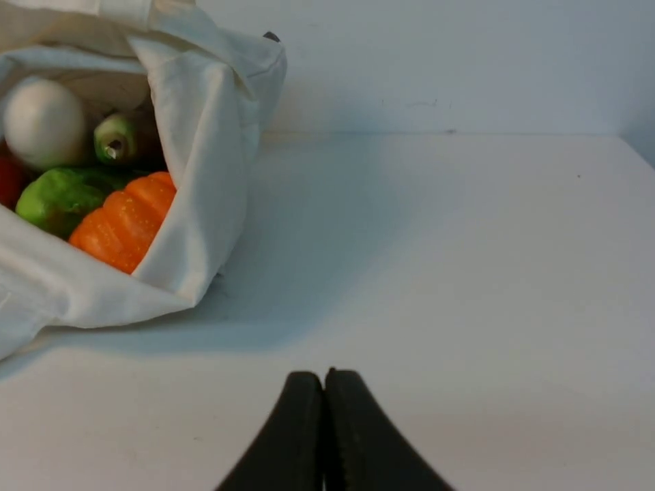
- camera range to the spot at pixel (x=505, y=323) (inches): 14.0
- real distance the spot at pixel (x=592, y=312) to the spot at pixel (x=612, y=229) (inches): 4.2
- the spot at pixel (x=592, y=312) distance to camera (inches): 14.5
- depth to the spot at pixel (x=612, y=229) (inches): 17.7
- the spot at pixel (x=615, y=395) depth from viewpoint (inches): 12.4
